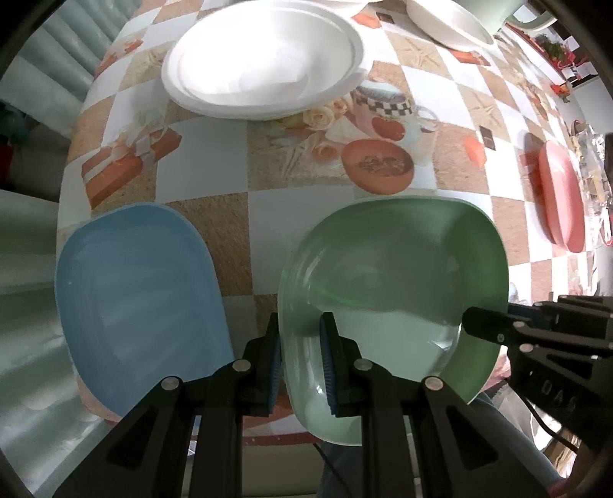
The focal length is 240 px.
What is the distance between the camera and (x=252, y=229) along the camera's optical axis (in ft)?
0.434

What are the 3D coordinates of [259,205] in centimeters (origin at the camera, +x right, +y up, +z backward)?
(-2.3, 3.2, -13.2)

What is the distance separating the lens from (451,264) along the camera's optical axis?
0.124 meters

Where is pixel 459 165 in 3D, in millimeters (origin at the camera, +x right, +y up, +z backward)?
(129, 78, -147)

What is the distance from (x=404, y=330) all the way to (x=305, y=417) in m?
0.076

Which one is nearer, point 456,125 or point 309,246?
point 309,246

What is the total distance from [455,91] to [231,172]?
0.225 meters

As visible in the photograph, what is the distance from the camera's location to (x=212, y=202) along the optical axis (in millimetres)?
130

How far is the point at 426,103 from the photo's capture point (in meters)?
0.145

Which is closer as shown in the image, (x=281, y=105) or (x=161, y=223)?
(x=281, y=105)

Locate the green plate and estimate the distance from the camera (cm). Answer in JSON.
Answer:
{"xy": [391, 291], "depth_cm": 12.8}

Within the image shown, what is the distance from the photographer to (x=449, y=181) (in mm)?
146

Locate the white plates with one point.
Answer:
(264, 58)

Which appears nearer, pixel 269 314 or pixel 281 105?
pixel 281 105

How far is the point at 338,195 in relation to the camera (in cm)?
13.4

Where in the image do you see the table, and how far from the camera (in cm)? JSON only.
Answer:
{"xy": [215, 184], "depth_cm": 12.9}

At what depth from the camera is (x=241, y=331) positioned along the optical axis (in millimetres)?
133

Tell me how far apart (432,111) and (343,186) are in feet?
0.391

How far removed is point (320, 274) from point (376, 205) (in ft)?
0.149

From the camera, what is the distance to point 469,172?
0.148 metres

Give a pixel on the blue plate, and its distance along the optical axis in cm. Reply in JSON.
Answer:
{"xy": [138, 303], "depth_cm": 12.4}
